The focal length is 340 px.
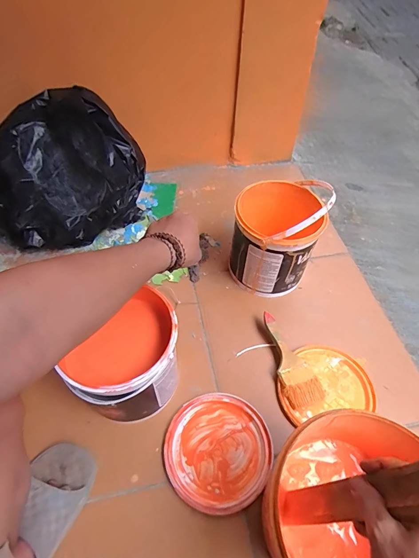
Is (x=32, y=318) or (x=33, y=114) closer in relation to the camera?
(x=32, y=318)

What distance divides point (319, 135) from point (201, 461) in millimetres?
1161

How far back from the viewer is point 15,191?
27.14 inches

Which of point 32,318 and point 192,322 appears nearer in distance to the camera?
point 32,318

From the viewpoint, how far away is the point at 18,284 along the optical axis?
0.242 m

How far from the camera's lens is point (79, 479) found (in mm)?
533

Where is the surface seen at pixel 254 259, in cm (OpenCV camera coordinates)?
(9.0, -4.0, 67.7)

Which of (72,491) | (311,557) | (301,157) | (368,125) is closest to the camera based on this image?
(311,557)

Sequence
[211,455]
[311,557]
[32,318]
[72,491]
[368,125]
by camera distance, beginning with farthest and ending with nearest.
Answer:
[368,125]
[211,455]
[72,491]
[311,557]
[32,318]

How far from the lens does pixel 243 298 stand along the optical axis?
751 millimetres

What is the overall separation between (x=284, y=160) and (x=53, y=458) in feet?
3.198

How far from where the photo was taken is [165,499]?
1.740ft

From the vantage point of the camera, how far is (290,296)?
767 millimetres

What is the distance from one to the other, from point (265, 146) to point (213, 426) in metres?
0.815

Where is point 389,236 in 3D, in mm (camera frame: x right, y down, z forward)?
(505, -120, 948)

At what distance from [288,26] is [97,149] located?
56.4cm

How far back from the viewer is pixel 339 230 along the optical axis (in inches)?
35.65

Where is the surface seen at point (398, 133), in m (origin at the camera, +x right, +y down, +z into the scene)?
(0.832, -0.642, 1.486)

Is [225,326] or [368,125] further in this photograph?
[368,125]

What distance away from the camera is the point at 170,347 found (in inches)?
18.85

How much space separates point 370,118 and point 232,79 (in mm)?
939

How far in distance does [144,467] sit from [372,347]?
0.501m

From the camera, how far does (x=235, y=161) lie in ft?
3.425
